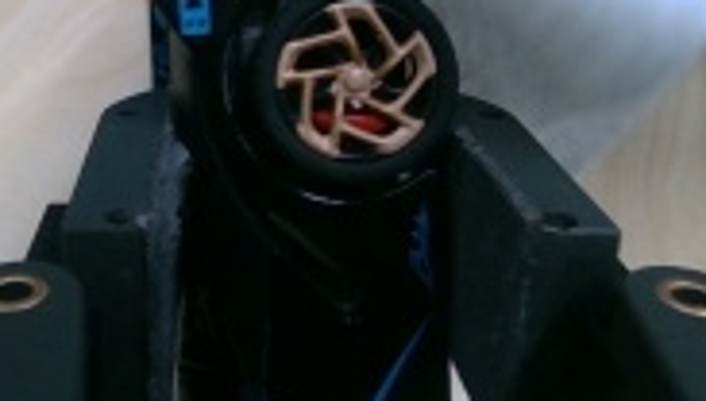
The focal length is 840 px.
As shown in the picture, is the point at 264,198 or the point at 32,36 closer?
the point at 264,198

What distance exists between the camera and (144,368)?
78 millimetres

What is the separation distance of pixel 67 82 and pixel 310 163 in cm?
17.2

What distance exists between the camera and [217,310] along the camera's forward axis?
9.6cm

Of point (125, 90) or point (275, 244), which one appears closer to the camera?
point (275, 244)

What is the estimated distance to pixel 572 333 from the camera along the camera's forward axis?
0.270ft

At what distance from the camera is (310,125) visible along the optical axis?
0.089 meters

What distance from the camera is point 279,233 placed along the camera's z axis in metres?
0.091

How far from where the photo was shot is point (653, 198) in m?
0.247

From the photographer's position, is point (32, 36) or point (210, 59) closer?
point (210, 59)

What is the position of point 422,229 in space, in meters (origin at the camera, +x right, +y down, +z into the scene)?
(0.007, 0.003, 0.094)

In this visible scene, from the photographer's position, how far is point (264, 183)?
91 millimetres

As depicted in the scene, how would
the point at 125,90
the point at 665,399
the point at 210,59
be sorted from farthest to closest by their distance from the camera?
1. the point at 125,90
2. the point at 210,59
3. the point at 665,399

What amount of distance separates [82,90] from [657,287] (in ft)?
0.638

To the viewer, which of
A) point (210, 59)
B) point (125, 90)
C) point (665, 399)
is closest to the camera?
point (665, 399)

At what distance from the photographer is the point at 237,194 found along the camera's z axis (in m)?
0.091

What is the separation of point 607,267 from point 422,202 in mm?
21

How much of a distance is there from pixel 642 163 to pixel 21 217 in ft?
0.570

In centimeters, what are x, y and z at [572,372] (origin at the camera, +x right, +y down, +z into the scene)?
(2.0, 1.6, 8.4)

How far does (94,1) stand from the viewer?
10.12 inches

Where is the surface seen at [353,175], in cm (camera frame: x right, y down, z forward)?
(0.0, -0.3, 8.9)

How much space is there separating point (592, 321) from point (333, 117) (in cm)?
3.2
